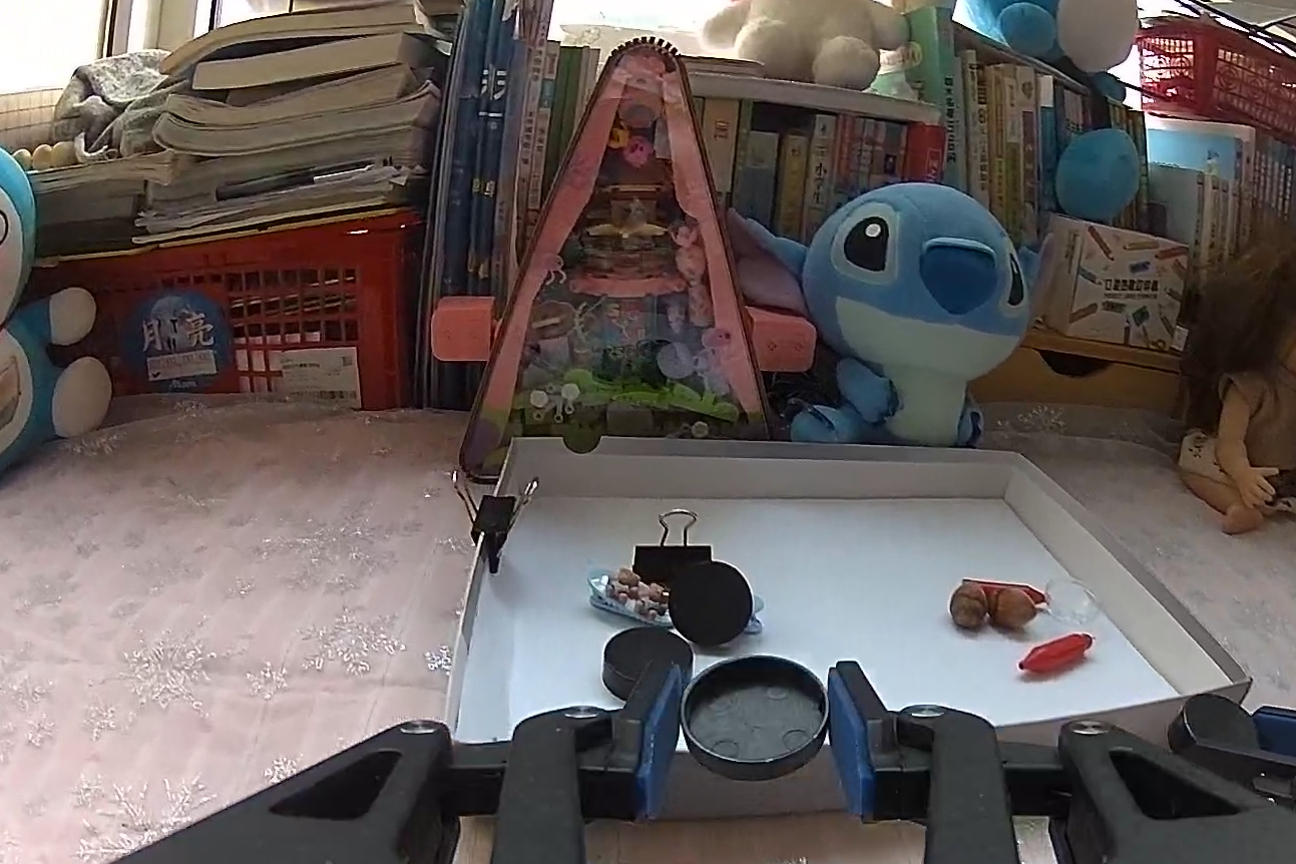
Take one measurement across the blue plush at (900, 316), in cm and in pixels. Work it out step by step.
Physical span ≈ 15.8 cm
Opposite edges: (873, 191), (928, 445)
Span in the image = √((928 - 873)² + (445 - 191)²) = 260 px
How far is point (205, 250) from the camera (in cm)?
38.3
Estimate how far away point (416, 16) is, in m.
0.358
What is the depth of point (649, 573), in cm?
31.4
